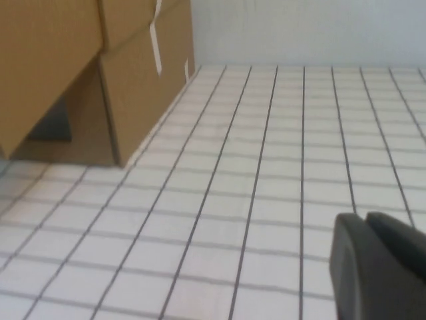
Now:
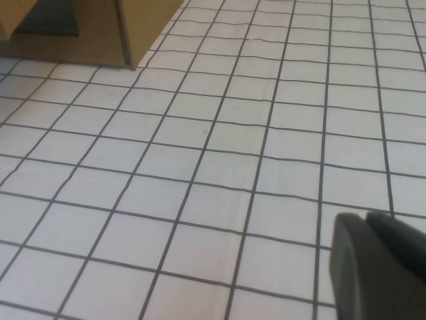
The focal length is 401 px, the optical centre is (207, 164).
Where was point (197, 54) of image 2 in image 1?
[182, 152]
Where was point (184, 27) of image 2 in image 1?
[169, 129]
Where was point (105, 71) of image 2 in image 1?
[95, 169]
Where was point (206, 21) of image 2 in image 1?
[190, 123]
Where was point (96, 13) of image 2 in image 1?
[89, 119]
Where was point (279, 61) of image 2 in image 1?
[258, 156]
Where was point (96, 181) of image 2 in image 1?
[83, 277]
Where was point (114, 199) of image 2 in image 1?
[101, 295]
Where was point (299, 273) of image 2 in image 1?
out of view
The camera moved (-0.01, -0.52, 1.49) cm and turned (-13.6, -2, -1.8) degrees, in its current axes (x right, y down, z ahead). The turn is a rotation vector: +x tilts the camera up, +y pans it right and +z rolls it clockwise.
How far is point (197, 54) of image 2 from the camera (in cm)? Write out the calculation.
Match in image 1: (182, 152)
Lens distortion: small
With the camera's turn undone = (182, 152) rotated by (13.6, 2, 1.8) degrees = (197, 54)
Parallax in x = 197 - 197 = 0 px, too small to triangulate
Depth by eye: about 43.9 cm
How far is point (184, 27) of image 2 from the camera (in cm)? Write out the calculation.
Match in image 1: (169, 129)
Lens distortion: small
With the camera's turn undone = (169, 129) rotated by (13.6, 2, 1.8) degrees = (184, 28)
Parallax in y = 28 - 27 = 1 px, too small to triangulate
Depth by eye: about 48.6 cm
